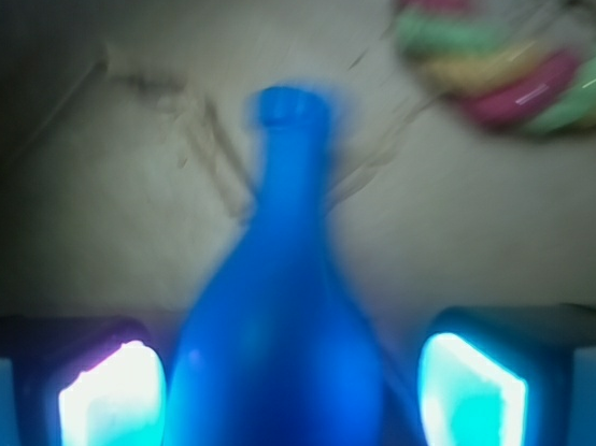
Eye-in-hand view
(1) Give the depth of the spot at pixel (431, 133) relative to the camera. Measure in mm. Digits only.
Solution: 96
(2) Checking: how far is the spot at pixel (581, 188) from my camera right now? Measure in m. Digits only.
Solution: 0.089
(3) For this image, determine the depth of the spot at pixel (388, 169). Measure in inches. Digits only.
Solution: 3.8
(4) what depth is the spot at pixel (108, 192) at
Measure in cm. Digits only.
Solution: 9.7
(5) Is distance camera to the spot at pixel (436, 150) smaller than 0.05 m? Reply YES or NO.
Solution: NO
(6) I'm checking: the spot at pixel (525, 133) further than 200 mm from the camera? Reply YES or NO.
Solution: NO
